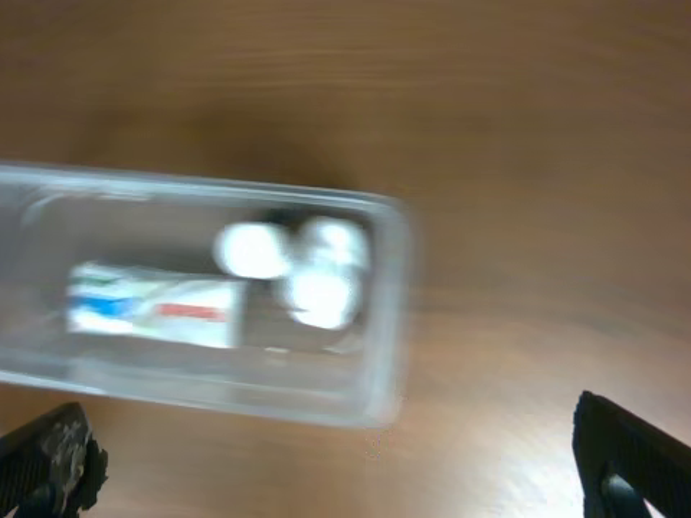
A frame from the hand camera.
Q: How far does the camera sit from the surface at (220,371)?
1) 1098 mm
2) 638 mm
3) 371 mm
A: 3
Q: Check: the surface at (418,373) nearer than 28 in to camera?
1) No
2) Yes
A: 2
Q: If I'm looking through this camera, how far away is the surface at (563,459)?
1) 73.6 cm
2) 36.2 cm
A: 2
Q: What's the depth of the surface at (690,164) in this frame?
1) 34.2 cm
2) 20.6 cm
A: 1
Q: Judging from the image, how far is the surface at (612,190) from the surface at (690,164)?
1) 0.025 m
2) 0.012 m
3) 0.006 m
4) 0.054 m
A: 4
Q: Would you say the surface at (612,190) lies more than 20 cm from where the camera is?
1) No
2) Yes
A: 2
